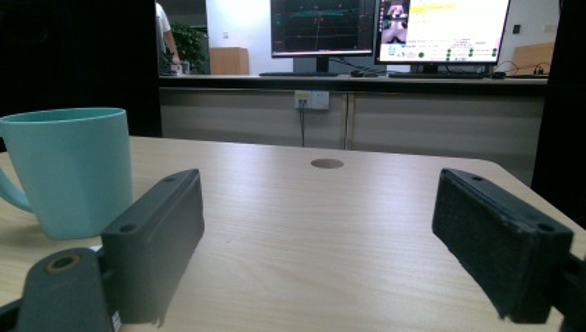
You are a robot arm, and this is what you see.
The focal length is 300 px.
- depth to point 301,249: 0.8 feet
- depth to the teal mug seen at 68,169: 0.7 feet
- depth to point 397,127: 4.7 feet
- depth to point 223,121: 5.3 feet
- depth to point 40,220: 0.8 feet
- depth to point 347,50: 5.6 feet
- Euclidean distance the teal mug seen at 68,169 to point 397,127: 4.6 feet
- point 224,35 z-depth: 9.4 feet
